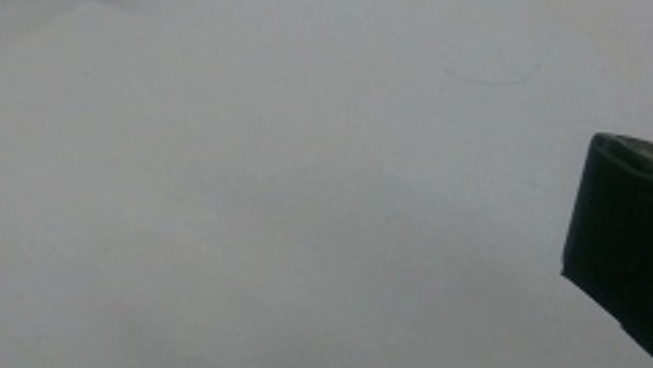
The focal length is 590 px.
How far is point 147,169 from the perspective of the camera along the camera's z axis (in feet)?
0.58

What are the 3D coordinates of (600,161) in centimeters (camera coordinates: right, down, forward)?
(3.7, -0.3, 8.8)

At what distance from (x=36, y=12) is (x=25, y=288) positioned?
0.441 feet

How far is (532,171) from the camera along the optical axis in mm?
194

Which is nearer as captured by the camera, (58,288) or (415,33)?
(58,288)

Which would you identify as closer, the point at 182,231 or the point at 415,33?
the point at 182,231

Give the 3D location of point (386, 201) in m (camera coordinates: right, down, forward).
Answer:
(0.017, 0.005, 0.179)

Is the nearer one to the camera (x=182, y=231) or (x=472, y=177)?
(x=182, y=231)

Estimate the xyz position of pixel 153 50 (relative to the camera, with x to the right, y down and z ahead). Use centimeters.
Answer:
(-6.6, -5.2, 21.8)

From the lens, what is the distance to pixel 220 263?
0.16 metres

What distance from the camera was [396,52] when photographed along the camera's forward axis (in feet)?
0.76

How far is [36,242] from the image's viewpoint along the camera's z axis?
0.509 feet

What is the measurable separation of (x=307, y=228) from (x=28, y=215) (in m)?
0.08

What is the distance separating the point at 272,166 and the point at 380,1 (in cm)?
10.8

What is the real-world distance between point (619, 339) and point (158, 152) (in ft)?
0.44

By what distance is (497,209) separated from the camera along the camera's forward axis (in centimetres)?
18.1

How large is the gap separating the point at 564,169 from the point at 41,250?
0.520 feet

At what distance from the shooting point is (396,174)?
187mm

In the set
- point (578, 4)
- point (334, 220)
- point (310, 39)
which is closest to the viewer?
point (334, 220)

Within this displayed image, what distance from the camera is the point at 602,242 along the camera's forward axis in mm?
90

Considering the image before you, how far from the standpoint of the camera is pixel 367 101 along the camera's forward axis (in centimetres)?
20.9

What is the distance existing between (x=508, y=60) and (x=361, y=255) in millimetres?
110

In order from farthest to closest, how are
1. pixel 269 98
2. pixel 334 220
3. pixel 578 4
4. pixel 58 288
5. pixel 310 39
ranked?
pixel 578 4 → pixel 310 39 → pixel 269 98 → pixel 334 220 → pixel 58 288
